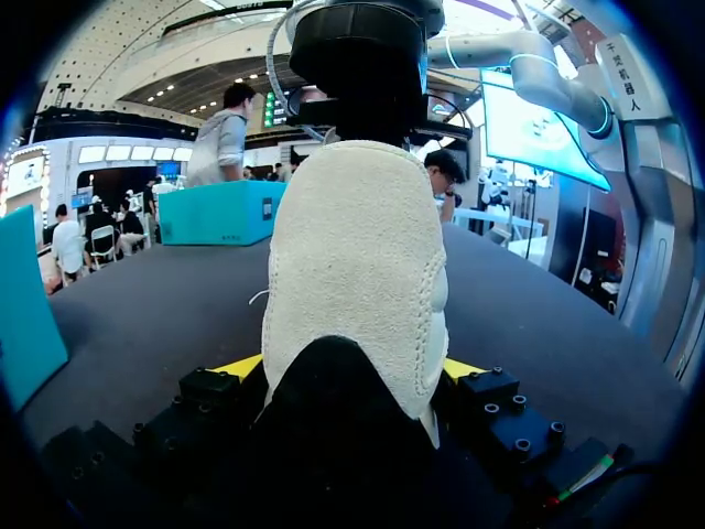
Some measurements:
- Estimate how far the spot at column 511, row 152 lies from the spot at column 183, row 123 in the physical scene. Answer in cm.
- 813.3 cm.
- How much greater is the camera distance to the spot at column 163, row 201 than to the spot at column 530, row 344, in cm?
- 28.1 cm.
- please estimate depth for the spot at column 511, row 152
Answer in cm.
- 103.0 cm.
- What depth would a depth sensor at the camera report for the spot at column 336, row 287, in cm?
- 7.6 cm.
- Depth check: is the spot at column 496, row 285 in front of the spot at column 183, row 123 from the camera's point of view?
- Yes.
